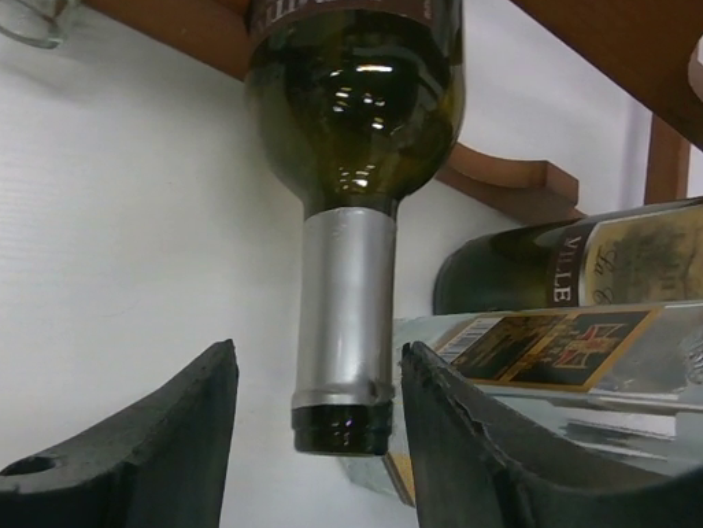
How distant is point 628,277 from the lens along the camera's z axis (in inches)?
8.37

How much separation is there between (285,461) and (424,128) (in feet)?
0.480

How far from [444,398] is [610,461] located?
0.032 m

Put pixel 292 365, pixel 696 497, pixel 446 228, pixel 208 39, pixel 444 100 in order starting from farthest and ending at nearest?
pixel 446 228 → pixel 292 365 → pixel 208 39 → pixel 444 100 → pixel 696 497

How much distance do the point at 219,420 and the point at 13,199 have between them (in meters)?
0.129

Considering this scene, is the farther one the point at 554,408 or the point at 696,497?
the point at 554,408

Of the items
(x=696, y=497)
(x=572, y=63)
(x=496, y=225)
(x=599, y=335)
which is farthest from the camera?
(x=572, y=63)

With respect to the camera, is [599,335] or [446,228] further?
[446,228]

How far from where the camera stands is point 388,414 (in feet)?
0.539

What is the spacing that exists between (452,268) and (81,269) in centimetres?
17.1

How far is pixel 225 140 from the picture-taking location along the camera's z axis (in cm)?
24.4

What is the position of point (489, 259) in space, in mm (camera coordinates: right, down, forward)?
(64, -2, 278)

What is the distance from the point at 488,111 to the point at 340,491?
0.219 m

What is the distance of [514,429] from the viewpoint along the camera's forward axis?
89 mm

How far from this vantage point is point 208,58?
238 mm

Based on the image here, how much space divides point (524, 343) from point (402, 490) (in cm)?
7.9

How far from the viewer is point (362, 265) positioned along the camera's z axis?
17.2 centimetres

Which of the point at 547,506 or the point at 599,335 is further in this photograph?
the point at 599,335

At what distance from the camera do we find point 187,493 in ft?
0.295

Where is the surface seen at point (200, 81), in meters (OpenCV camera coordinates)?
(-0.061, -0.074, 0.240)

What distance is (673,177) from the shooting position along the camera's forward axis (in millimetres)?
368

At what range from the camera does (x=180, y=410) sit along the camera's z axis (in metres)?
0.094

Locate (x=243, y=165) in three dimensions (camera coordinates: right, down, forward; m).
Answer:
(-0.045, -0.041, 0.248)
